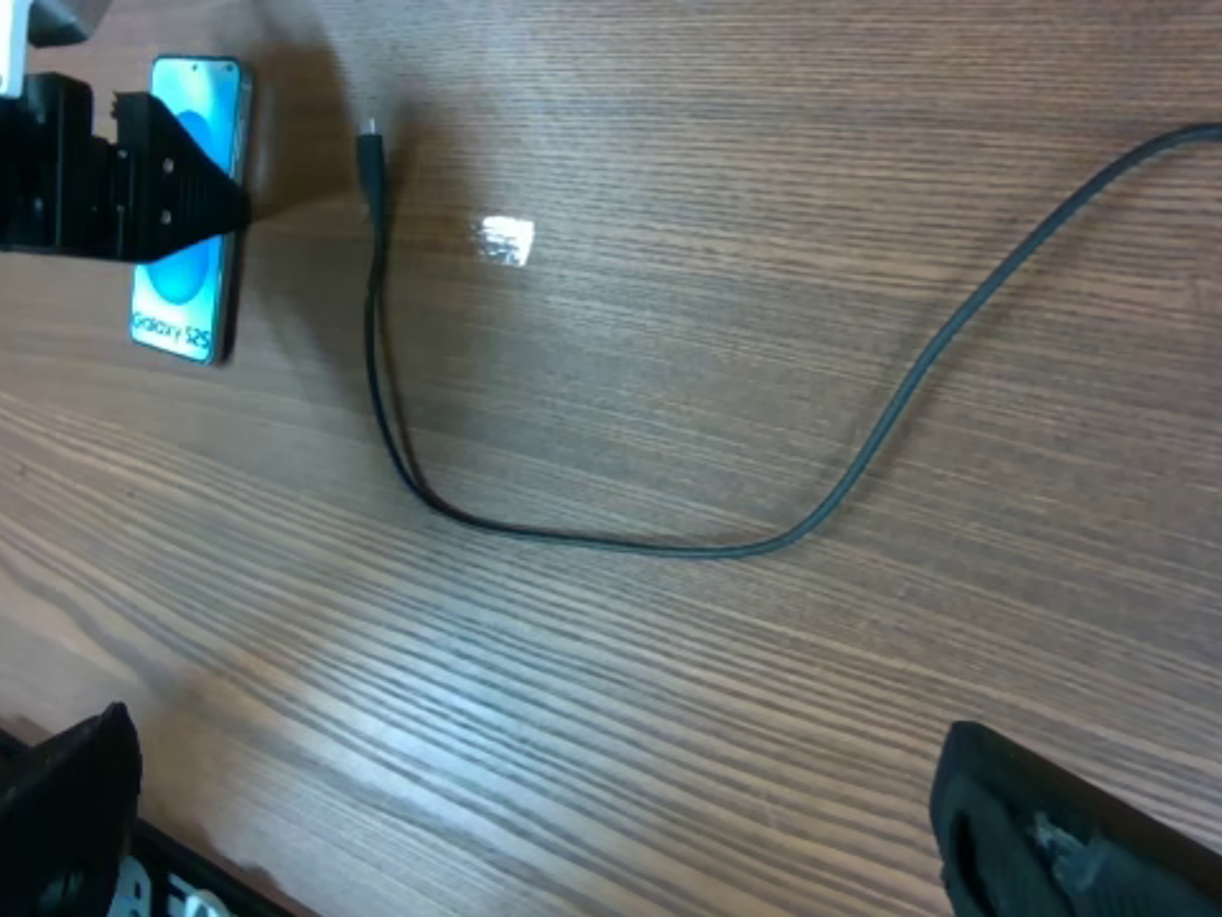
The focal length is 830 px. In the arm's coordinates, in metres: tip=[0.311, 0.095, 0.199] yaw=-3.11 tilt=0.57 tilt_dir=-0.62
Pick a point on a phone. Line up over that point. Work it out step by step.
Phone: at (197, 85)
Where the gripper would land: (819, 510)
Offset right in the picture ≈ -0.289 m
Offset up in the picture ≈ 0.182 m
Picture right, in the arm's axes = (cos(yaw), sin(yaw)) = (cos(-3.11), sin(-3.11)) = (-1.000, -0.032)
Picture up, in the arm's axes = (-sin(yaw), cos(yaw)) = (0.032, -1.000)
Move = offset right × picture right + offset up × picture up = -0.289 × (-1.000, -0.032) + 0.182 × (0.032, -1.000) = (0.295, -0.173) m
Target = tip + move = (0.311, 0.095) + (0.295, -0.173) = (0.606, -0.078) m
Length of the move = √(0.295² + (-0.173)²) = 0.342 m
Lined up already (within 0.02 m)? 0.342 ≥ 0.02, so no
